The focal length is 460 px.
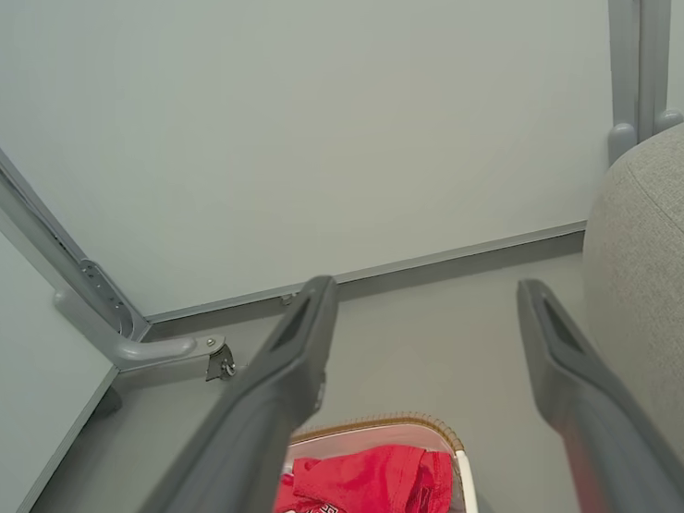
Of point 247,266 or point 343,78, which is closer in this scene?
point 343,78

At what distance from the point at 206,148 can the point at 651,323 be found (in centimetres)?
69.1

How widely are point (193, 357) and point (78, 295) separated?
0.221 m

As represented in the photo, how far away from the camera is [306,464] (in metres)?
0.496

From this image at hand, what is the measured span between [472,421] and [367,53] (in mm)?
540

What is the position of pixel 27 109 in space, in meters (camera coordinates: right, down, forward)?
(-0.493, -0.231, 0.799)

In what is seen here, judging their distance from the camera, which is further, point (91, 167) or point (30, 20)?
point (91, 167)

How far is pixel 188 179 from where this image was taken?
827 mm

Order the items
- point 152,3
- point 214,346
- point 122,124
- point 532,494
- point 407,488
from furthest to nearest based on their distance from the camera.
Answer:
point 214,346, point 122,124, point 152,3, point 532,494, point 407,488

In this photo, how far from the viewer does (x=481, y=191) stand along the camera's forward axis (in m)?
0.745

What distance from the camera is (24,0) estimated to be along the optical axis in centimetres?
69.3

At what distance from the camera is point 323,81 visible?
694 mm

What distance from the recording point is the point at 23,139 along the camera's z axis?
0.833m

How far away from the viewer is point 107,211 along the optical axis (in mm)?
892

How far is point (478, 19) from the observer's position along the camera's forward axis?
61.0 centimetres

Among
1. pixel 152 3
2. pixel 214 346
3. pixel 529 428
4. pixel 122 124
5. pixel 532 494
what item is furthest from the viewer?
pixel 214 346

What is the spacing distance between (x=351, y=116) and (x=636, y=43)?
0.417 metres

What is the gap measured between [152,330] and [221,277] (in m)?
0.261

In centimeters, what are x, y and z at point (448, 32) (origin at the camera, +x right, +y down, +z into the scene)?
(14.6, -30.6, 62.6)

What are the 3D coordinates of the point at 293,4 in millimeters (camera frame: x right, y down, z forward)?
(-62, -337, 643)

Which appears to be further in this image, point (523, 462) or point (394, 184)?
point (394, 184)

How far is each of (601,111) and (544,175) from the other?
0.402 feet

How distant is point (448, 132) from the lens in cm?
70.2
